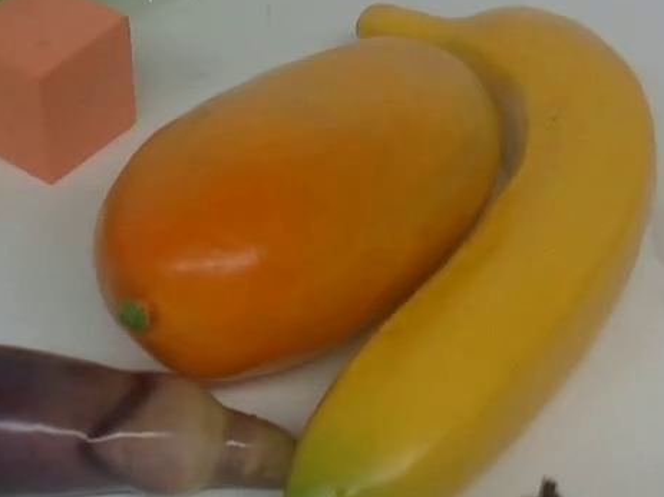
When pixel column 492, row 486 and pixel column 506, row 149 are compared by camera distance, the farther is pixel column 506, row 149.
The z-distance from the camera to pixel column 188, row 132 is 11.2 in.
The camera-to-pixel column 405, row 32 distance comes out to 14.5 in.
